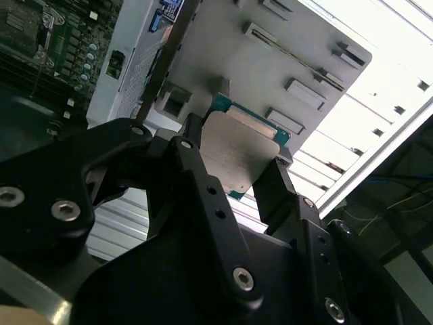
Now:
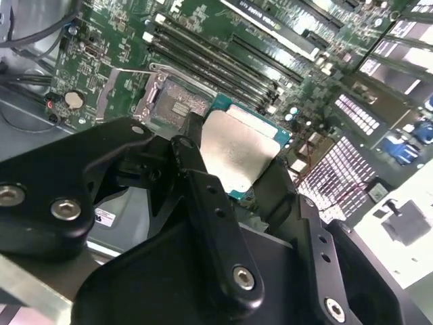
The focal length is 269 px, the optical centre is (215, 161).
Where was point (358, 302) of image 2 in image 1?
on the gripper
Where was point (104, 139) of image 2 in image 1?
on the gripper
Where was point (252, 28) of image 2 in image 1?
out of view
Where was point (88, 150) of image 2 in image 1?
on the gripper
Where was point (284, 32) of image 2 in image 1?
out of view
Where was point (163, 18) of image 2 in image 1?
out of view
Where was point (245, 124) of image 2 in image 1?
moved
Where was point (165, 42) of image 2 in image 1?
out of view
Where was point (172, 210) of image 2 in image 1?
on the gripper
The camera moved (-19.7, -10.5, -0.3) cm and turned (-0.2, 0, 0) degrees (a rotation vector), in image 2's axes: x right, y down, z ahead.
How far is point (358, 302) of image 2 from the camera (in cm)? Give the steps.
Same point in image 1: it moves with the camera, so can't triangulate
Depth by eye ≈ 9.0 cm
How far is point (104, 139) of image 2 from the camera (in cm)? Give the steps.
Same point in image 1: it moves with the camera, so can't triangulate
Depth by eye ≈ 9.1 cm
